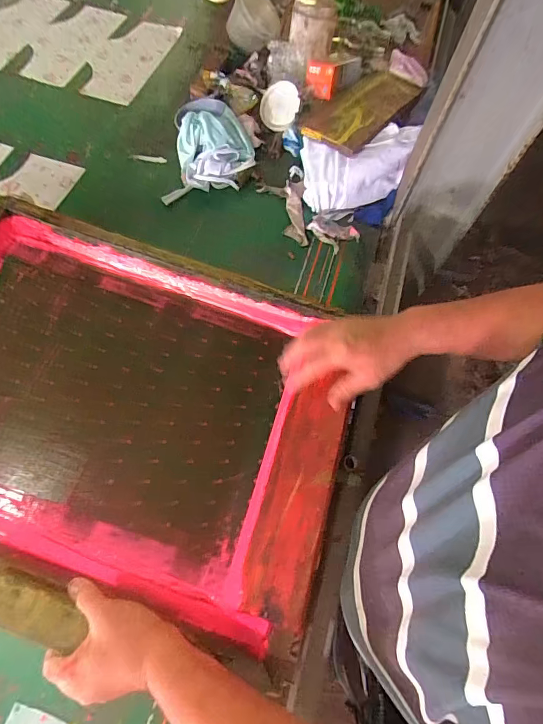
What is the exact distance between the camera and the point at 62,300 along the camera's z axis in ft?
2.194

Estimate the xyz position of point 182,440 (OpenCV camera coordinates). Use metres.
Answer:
(-0.130, 0.114, 0.590)

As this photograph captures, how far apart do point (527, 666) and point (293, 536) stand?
319 millimetres

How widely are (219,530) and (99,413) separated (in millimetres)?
244

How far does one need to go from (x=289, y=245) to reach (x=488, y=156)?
374mm

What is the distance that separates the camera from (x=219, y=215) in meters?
0.804

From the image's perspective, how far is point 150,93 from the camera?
90.8 cm

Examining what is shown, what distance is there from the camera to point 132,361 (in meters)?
0.632

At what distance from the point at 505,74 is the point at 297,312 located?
462mm

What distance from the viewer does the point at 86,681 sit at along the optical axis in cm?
39.3

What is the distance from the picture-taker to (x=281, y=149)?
2.901 feet

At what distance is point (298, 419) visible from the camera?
577 mm

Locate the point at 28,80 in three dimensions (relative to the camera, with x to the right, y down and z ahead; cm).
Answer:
(-58.4, -67.6, 96.9)

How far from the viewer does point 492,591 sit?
0.785 ft

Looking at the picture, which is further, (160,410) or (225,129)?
(225,129)

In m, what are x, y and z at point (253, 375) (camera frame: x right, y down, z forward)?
(-0.029, 0.022, 0.645)

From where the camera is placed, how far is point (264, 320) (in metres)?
0.688

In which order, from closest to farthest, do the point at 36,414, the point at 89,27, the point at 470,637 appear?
the point at 470,637 → the point at 36,414 → the point at 89,27

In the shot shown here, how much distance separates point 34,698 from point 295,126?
0.988 metres

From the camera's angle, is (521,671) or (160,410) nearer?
(521,671)

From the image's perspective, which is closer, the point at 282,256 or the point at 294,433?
the point at 294,433

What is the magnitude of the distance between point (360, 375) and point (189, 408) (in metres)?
0.262

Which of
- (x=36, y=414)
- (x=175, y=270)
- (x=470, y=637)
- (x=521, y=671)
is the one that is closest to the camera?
(x=521, y=671)
